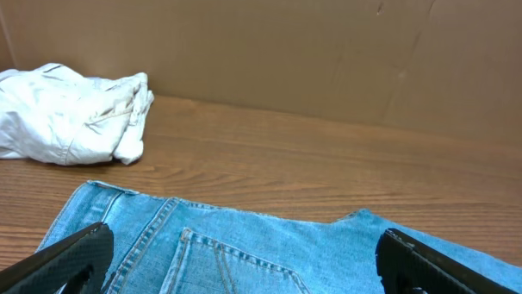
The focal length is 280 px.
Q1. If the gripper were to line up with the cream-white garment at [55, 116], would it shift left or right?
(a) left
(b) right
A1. a

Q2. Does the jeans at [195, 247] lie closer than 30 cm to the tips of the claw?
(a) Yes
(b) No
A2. a

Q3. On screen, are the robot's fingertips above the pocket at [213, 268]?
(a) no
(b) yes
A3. b

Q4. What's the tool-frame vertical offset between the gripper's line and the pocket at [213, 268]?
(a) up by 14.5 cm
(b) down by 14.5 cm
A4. b

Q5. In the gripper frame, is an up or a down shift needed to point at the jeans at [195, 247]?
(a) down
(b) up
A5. a

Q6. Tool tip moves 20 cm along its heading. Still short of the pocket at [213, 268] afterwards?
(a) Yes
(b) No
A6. b

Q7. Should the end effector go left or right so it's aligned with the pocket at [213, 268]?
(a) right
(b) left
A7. b

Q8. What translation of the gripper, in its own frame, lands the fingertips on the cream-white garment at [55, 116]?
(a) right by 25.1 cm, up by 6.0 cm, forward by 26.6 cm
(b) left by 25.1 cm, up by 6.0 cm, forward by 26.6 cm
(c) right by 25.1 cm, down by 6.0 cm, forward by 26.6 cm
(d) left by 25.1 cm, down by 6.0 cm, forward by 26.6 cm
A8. d

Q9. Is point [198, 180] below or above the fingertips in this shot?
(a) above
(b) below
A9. a

